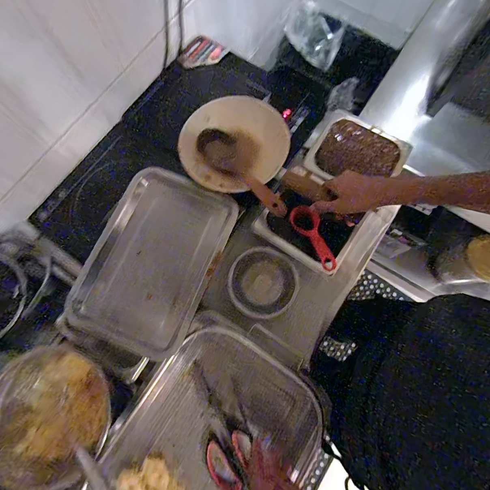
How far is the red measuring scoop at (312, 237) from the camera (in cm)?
52.0
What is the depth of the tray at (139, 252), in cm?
52.6
